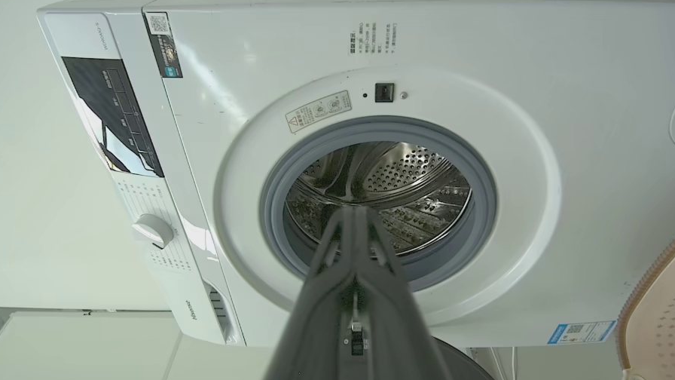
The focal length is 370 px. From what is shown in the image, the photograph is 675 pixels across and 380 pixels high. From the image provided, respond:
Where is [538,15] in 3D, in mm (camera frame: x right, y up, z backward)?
(196, 171, -359)

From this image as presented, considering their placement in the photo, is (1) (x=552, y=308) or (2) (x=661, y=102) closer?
(2) (x=661, y=102)

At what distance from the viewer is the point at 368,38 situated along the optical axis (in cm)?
37.4

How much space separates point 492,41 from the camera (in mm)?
373

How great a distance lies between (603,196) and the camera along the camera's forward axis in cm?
48.6

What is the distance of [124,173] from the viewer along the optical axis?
0.496 metres

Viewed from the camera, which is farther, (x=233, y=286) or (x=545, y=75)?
(x=233, y=286)

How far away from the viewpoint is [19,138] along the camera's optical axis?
1072mm

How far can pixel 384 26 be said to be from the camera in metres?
0.367

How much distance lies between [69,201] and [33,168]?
0.137 metres

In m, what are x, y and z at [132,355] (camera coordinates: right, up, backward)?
(-0.733, -0.591, -1.326)

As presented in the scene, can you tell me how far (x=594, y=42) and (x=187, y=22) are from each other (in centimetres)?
41.0

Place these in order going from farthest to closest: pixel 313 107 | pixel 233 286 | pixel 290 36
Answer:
pixel 233 286, pixel 313 107, pixel 290 36

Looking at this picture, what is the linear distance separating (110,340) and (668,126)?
1696 mm

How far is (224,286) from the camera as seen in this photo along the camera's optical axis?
0.610 meters

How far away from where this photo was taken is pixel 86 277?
1399 millimetres

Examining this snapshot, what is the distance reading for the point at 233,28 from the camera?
14.66 inches

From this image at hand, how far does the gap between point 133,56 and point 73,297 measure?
146.9 cm

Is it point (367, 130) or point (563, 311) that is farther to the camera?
point (563, 311)

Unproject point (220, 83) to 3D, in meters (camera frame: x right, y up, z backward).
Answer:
(-0.126, 0.115, -0.406)

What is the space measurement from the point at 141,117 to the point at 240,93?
12.4 centimetres

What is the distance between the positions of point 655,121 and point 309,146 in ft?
1.364

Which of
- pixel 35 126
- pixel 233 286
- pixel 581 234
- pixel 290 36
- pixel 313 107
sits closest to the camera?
pixel 290 36
